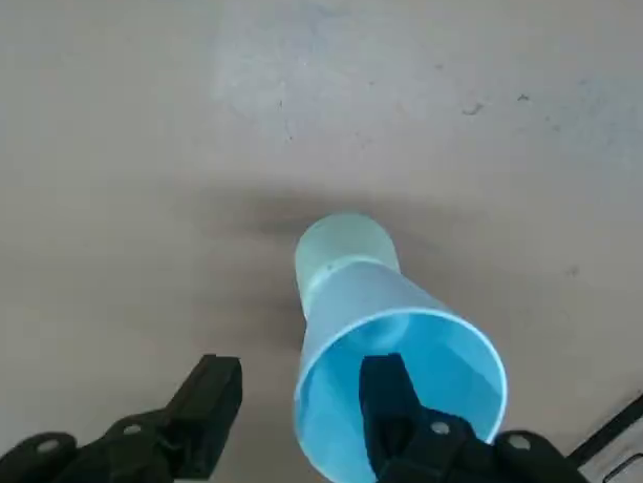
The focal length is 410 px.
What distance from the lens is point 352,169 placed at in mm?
282

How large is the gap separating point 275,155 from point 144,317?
15.7 centimetres

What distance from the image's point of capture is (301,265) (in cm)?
27.2

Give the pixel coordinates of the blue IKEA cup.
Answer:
(393, 348)

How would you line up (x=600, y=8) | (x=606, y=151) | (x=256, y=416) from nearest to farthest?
(x=600, y=8), (x=606, y=151), (x=256, y=416)

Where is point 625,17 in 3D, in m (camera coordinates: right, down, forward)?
(0.198, -0.146, 0.260)

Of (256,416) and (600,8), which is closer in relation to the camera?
(600,8)

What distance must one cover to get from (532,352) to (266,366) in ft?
0.69

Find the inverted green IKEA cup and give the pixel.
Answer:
(342, 246)

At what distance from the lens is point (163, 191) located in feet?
0.93

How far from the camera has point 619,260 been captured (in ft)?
0.98

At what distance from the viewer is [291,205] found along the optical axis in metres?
0.29

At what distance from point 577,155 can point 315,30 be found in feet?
0.66

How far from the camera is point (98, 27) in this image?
26.0cm

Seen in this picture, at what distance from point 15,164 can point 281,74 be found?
193 mm

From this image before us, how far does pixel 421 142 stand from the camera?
278 millimetres

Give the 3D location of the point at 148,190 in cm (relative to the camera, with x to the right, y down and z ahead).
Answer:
(-12.1, -3.6, 28.4)

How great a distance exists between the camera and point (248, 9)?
0.845 feet

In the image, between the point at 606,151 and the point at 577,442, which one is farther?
the point at 577,442
